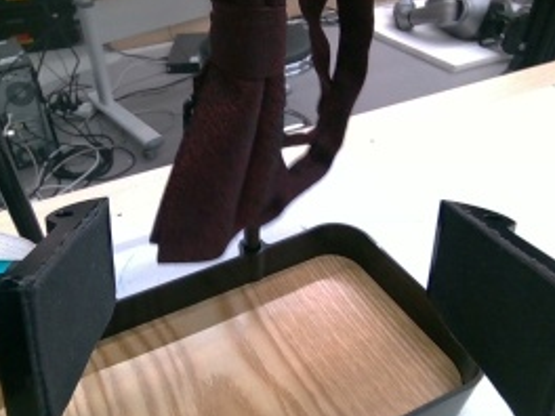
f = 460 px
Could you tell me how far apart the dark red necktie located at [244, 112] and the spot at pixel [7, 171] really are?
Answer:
About 3.1 inches
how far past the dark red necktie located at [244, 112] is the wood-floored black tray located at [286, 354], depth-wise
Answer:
About 3.1 inches
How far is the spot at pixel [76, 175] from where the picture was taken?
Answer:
About 55.1 inches
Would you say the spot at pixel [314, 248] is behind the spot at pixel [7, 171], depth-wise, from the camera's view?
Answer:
Yes
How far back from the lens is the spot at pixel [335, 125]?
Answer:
About 6.7 inches
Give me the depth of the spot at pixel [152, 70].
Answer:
About 82.4 inches
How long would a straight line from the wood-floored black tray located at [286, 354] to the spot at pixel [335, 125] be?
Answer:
About 4.0 inches
